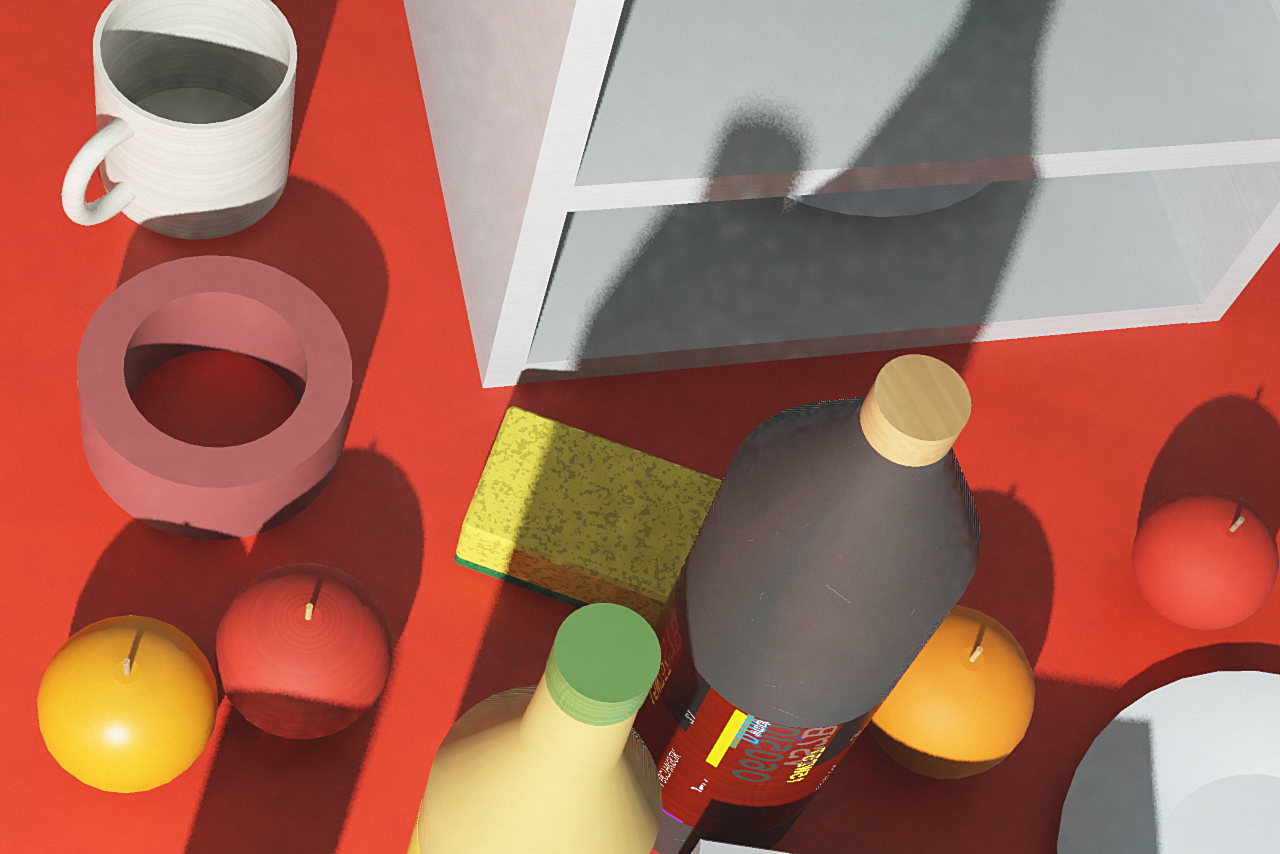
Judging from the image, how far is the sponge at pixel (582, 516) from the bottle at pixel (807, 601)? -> 24.6 cm or so.
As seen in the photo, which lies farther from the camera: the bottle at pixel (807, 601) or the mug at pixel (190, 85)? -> the mug
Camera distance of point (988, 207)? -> Close to 106.6 cm.
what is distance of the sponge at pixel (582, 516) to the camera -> I'd estimate 91.9 cm.
